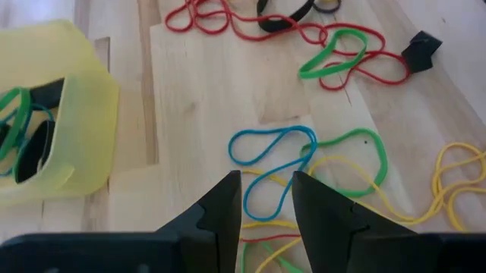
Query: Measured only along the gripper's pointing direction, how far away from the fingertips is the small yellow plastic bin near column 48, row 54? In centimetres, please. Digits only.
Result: 11.7
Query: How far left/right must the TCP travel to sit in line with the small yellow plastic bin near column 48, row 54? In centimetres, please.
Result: left 17.5
